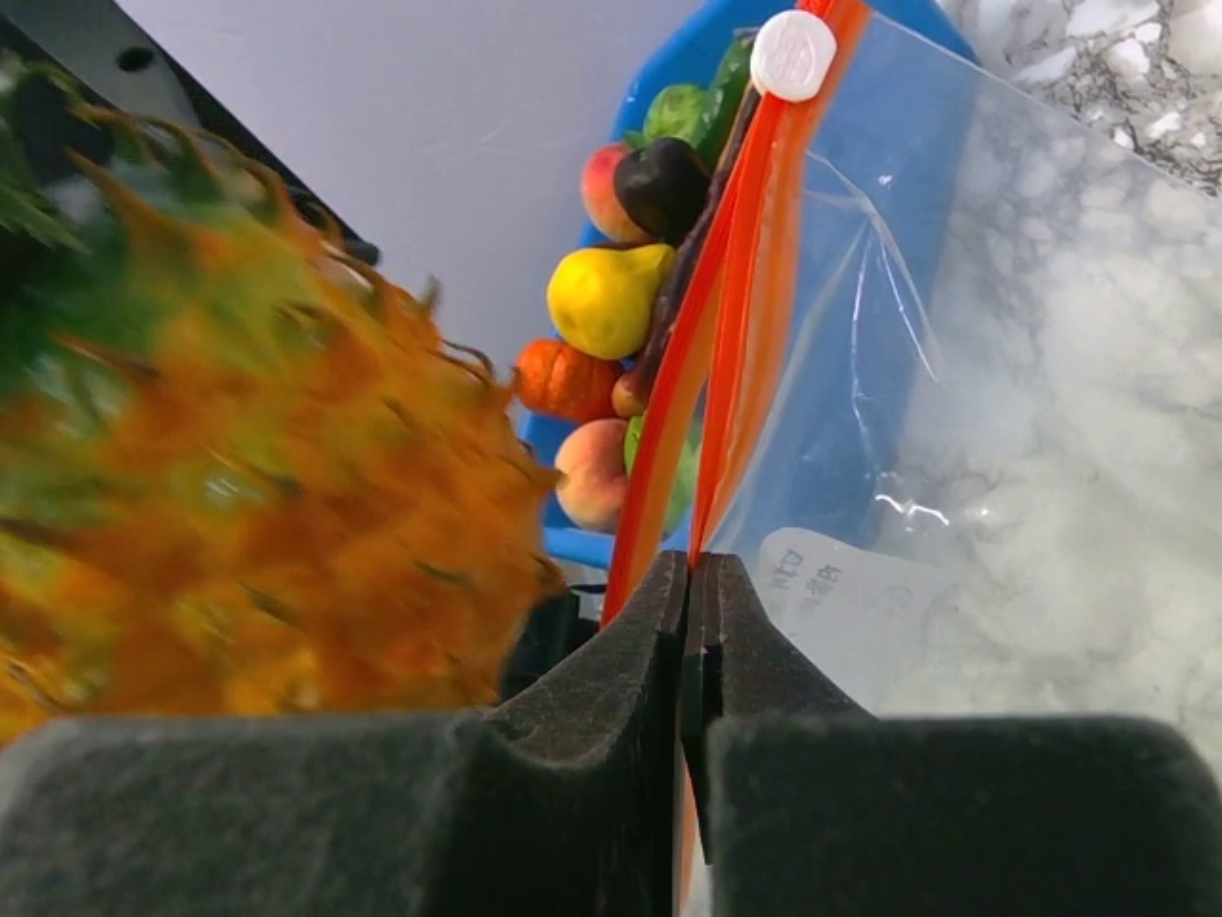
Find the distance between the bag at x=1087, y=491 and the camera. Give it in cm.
~35.1 cm.
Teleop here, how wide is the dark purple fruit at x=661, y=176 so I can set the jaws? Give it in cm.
~6.1 cm.
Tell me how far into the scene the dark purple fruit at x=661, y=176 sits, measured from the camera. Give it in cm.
~53.2 cm.
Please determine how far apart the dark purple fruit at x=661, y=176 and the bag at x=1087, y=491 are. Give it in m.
~0.332 m.
